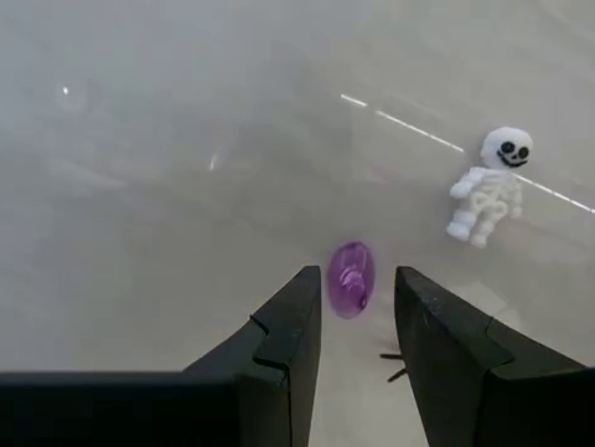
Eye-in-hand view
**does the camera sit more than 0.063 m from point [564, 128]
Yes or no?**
Yes.

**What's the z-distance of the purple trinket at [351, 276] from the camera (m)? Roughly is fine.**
0.12

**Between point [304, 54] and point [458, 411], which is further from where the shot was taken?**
point [304, 54]

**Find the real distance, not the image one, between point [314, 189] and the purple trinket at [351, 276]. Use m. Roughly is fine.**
0.03

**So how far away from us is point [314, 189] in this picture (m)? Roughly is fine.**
0.12

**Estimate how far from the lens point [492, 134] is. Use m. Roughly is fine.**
0.12

